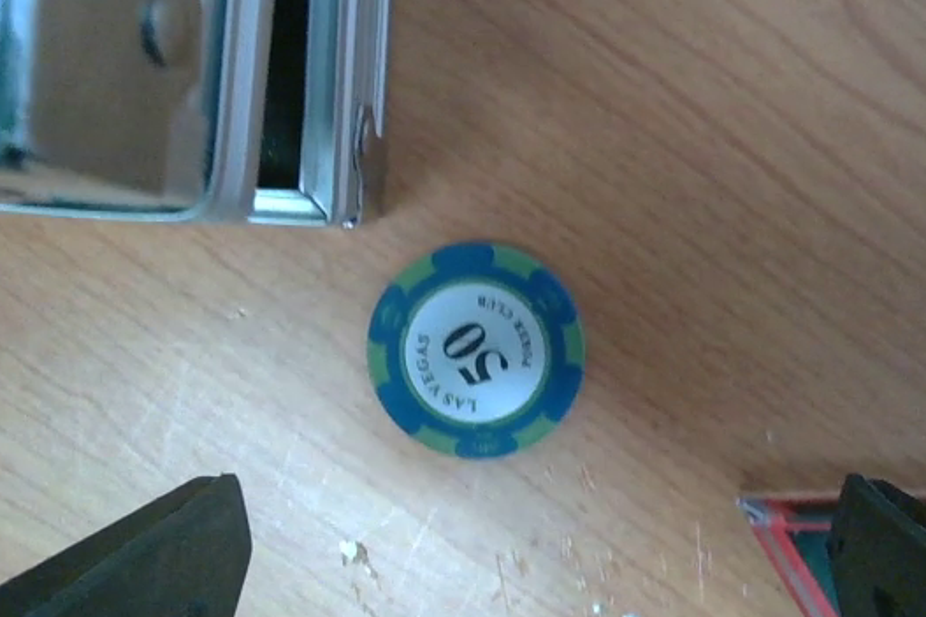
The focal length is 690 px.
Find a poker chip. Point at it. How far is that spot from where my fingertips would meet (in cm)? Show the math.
Where the fingertips would meet: at (537, 517), depth ≈ 9.5 cm
Poker chip: at (477, 334), depth ≈ 12.6 cm
Ahead = object depth − fingertip depth = 12.6 − 9.5 = 3.1 cm
Right of the fingertips ≈ -1.1 cm
Down from the fingertips ≈ -2.3 cm
Distance = √(ahead² + right² + down²) = √(3.1² + (-1.1)² + (-2.3)²) = 4.0 cm
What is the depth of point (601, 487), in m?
0.130
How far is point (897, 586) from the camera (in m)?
0.078
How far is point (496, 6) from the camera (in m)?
0.122
